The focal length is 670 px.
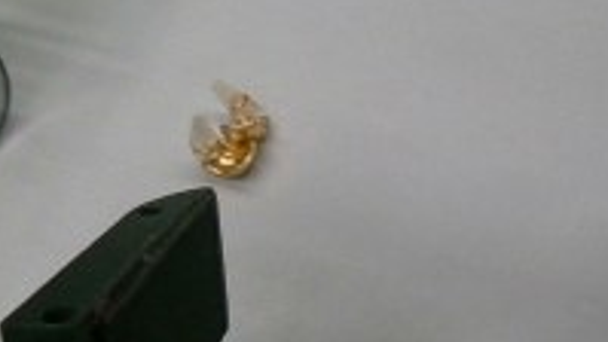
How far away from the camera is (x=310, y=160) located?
157mm

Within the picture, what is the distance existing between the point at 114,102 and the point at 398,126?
73 millimetres

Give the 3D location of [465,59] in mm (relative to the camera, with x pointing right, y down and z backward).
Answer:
(42, -29, -168)

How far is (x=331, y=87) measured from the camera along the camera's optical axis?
17.0cm

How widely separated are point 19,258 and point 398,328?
0.275 ft

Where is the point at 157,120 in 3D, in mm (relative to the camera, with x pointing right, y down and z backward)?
(-35, -12, -173)

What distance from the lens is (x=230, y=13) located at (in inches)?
7.64

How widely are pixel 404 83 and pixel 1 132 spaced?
0.100m

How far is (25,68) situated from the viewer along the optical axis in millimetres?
193

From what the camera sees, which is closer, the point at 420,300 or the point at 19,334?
the point at 19,334

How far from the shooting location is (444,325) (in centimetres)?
12.5

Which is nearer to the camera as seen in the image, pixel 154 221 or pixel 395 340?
pixel 154 221

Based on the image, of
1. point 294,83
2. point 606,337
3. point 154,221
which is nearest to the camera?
point 154,221

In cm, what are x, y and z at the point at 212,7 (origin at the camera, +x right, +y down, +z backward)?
(-2.4, -4.6, -19.7)

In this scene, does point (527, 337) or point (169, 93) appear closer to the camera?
point (527, 337)

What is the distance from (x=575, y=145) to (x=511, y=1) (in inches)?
2.08

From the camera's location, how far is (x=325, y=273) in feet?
0.452

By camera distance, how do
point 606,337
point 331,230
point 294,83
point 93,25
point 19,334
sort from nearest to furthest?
point 19,334 → point 606,337 → point 331,230 → point 294,83 → point 93,25

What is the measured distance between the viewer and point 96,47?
0.194 meters

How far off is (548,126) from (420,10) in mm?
53

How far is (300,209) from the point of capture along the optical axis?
0.149m

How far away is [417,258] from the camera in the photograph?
136 mm

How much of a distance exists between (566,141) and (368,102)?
0.161 ft
